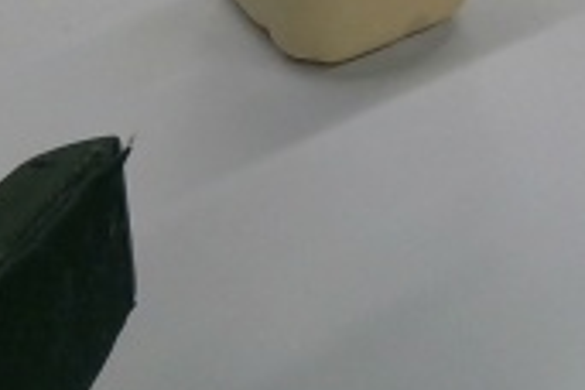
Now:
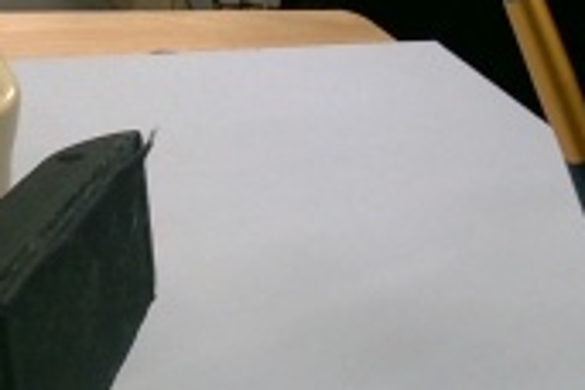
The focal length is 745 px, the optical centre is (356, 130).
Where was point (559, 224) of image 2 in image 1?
out of view
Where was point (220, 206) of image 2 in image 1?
out of view
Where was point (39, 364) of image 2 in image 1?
on the gripper
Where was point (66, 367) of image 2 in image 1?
on the gripper
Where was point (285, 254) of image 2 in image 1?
out of view
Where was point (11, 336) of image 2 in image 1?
on the gripper
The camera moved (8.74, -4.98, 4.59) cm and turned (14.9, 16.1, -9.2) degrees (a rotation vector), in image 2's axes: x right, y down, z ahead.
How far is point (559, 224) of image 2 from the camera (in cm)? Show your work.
In image 1: out of view, so can't triangulate
Depth: about 47.0 cm
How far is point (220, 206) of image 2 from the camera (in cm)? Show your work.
In image 1: out of view, so can't triangulate
Depth: about 37.1 cm
